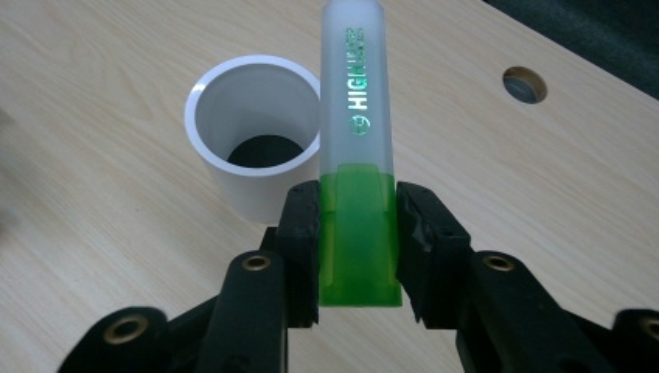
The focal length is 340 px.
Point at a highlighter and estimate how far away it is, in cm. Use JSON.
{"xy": [358, 244], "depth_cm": 9.2}
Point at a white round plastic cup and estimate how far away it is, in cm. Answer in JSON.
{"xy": [255, 97], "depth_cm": 24.7}
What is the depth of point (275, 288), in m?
0.063
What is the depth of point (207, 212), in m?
0.271
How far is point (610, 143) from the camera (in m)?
0.340
